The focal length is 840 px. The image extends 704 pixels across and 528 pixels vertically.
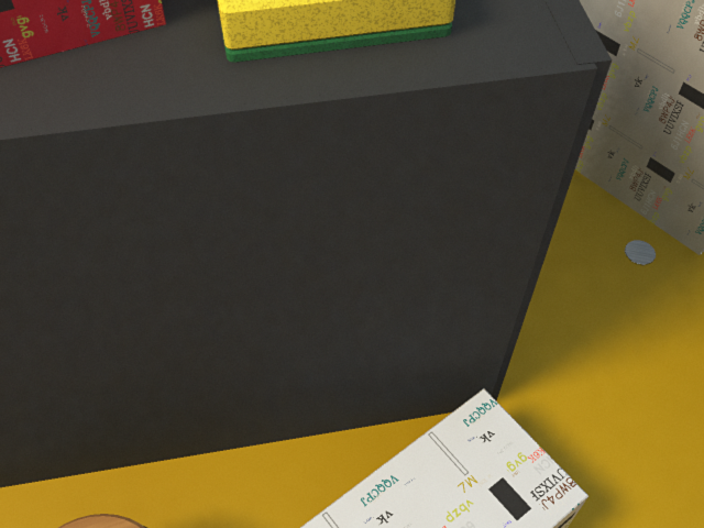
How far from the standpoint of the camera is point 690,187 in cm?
65.3

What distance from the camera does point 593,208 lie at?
715 mm

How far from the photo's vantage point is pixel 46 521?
1.810 ft

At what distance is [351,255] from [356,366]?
118 millimetres

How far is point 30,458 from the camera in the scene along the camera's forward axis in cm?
53.8

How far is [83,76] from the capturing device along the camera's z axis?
342 mm

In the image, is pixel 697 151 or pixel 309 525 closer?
pixel 309 525

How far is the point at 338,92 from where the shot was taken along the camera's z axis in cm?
33.8

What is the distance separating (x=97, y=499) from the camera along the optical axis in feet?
1.840

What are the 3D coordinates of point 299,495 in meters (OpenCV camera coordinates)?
(-0.035, 0.156, 0.564)

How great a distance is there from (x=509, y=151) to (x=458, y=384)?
0.748ft

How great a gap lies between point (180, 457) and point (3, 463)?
11.3cm

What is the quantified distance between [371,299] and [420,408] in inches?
6.09

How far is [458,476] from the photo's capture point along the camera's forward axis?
506 mm

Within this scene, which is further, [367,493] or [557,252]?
[557,252]

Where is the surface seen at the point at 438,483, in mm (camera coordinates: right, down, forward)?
(52, 132, 504)

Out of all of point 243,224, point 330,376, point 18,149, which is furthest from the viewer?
point 330,376

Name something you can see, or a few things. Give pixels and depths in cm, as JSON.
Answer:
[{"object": "coin", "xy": [639, 252], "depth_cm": 68.6}]
